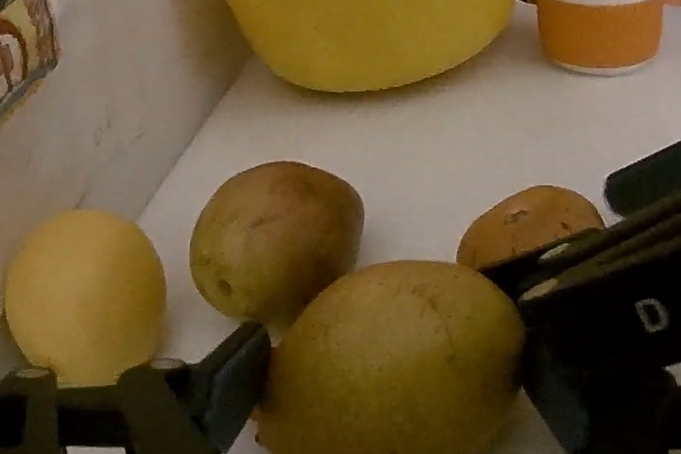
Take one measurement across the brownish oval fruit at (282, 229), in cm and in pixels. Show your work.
Physical size ≈ 6.0 cm
Opposite edges: (206, 301), (339, 177)
Size in the image = √((339 − 206)² + (301 − 177)²) = 182 px
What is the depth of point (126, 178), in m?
0.266
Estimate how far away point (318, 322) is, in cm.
13.2
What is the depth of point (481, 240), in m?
0.180
